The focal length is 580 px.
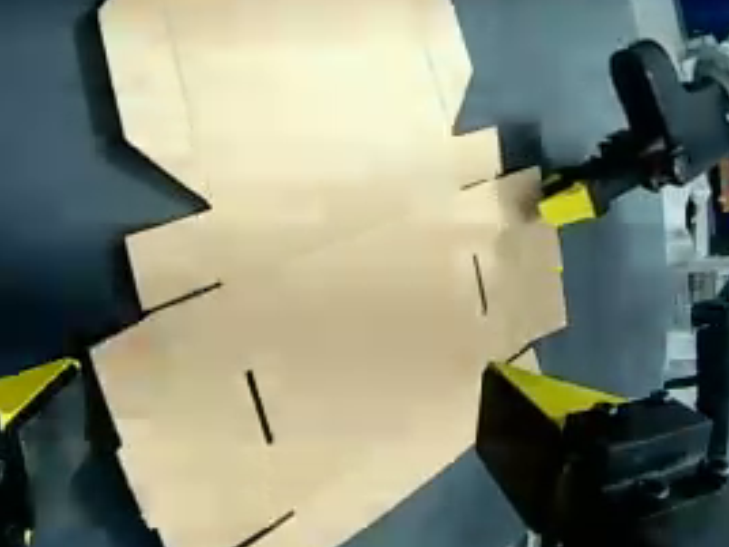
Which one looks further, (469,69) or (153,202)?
(469,69)

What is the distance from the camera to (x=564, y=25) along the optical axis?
52.6 centimetres

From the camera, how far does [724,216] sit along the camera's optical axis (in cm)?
379.9

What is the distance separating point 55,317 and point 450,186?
0.263 m

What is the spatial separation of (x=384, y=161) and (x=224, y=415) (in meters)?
0.175

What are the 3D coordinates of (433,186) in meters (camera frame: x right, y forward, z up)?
(0.046, 0.375, 0.056)

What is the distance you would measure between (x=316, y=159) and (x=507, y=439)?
0.223 metres

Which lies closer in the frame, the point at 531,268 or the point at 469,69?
the point at 469,69

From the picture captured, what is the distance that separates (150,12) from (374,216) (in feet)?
0.560

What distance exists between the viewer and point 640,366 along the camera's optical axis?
650 mm

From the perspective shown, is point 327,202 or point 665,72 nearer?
point 327,202

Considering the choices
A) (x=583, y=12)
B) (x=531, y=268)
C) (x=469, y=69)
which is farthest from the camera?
(x=583, y=12)

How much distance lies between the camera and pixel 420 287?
36.7cm

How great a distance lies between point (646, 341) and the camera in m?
0.662

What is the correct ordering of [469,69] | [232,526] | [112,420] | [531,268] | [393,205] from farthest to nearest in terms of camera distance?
[531,268] > [469,69] > [393,205] > [232,526] > [112,420]

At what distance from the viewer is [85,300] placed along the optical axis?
229 millimetres

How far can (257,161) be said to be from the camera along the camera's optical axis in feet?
0.931

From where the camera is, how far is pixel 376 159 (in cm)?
34.0

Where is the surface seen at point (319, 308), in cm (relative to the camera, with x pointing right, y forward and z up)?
(-2.4, 31.4, -1.9)

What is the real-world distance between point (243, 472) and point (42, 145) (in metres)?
0.189

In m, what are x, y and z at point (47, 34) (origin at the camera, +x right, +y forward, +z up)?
(-0.140, 0.210, 0.103)

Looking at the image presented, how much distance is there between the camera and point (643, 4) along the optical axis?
2.921 meters

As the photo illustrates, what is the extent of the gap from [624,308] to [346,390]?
41.0 cm
